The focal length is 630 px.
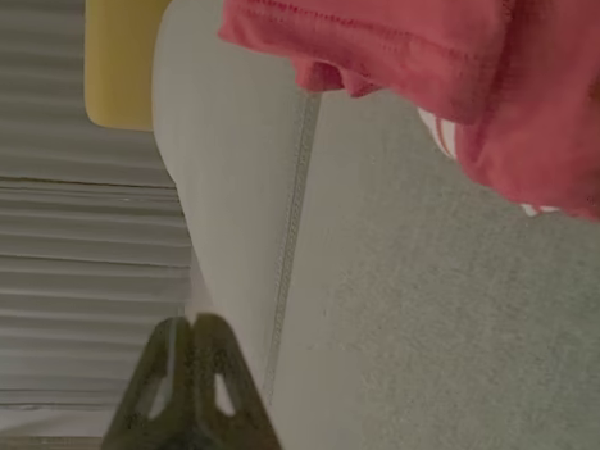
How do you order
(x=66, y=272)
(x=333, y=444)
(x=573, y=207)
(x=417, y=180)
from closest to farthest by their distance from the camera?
(x=573, y=207), (x=417, y=180), (x=333, y=444), (x=66, y=272)

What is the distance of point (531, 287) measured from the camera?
0.18 meters

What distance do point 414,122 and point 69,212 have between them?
3732 millimetres

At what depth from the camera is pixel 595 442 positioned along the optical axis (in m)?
0.16

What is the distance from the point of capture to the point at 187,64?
126.9 centimetres

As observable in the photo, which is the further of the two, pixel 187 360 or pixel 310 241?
pixel 310 241

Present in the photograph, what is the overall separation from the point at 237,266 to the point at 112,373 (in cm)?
369.0

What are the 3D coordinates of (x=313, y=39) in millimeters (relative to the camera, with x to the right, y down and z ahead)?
(3, -59, 213)

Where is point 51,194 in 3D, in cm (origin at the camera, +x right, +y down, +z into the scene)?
(-148.5, -19.5, 364.3)

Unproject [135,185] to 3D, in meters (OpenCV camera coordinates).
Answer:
(-0.995, -0.245, 3.755)

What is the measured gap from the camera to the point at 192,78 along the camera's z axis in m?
1.15

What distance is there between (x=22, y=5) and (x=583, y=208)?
147.14 inches

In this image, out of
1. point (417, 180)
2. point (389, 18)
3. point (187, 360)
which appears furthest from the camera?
point (417, 180)

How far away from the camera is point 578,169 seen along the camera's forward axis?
0.526ft

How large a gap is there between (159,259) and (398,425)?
380.7 cm

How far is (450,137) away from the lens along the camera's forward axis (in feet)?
0.65

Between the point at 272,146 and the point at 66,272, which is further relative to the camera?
the point at 66,272

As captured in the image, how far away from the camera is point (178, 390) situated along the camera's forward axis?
82 mm

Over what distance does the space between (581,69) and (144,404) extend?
0.417 ft

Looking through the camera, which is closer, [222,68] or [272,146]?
[272,146]

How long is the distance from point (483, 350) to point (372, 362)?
0.07 meters

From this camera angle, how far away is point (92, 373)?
4.05 metres

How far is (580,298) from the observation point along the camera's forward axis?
169 millimetres
